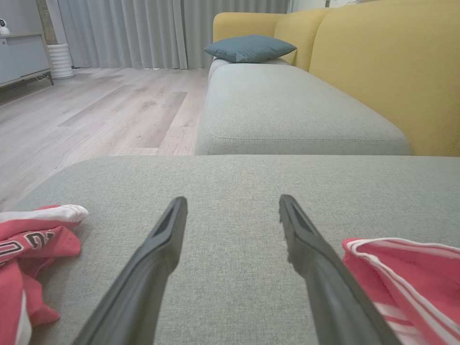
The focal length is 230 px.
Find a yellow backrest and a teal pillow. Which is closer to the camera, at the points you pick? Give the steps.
Yellow backrest: at (433, 59), depth ≈ 57.1 cm
Teal pillow: at (254, 48), depth ≈ 149.3 cm
Compare the depths: 57.1 < 149.3
Closer to the camera: yellow backrest
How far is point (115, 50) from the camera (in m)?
3.267
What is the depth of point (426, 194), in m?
0.296
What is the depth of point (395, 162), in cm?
39.2
